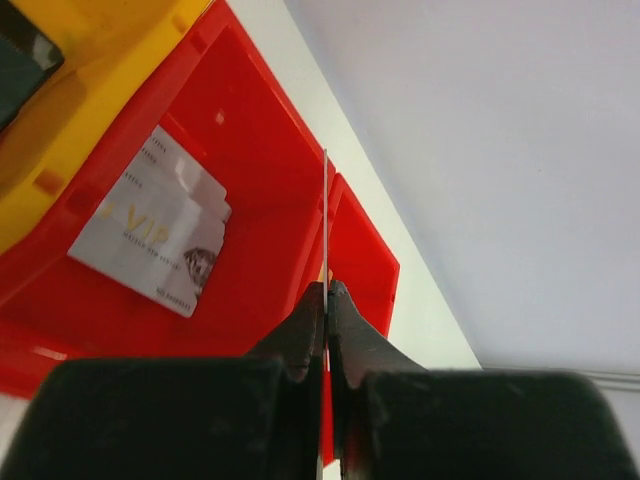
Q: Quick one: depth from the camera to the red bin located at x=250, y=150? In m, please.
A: 0.239 metres
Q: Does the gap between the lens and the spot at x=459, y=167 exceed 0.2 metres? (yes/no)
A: yes
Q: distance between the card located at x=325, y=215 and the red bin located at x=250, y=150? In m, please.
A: 0.062 metres
